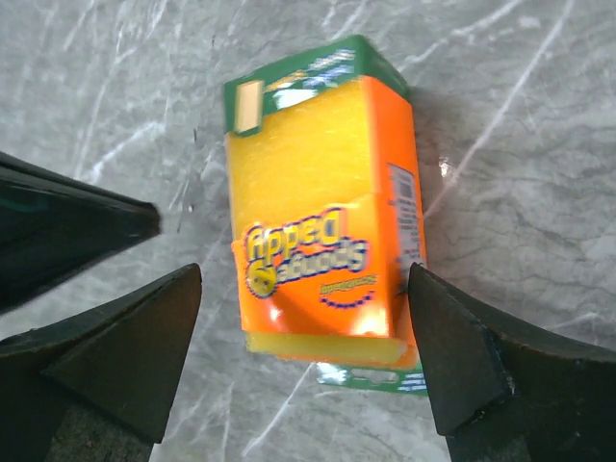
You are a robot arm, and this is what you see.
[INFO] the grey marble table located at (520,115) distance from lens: 174 mm
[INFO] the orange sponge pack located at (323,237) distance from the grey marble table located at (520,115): 111 mm
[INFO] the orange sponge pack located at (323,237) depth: 147 mm
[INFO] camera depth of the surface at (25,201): 155 mm
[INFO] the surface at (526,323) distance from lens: 89 mm
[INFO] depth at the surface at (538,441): 65 mm
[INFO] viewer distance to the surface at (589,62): 161 mm
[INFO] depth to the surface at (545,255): 169 mm
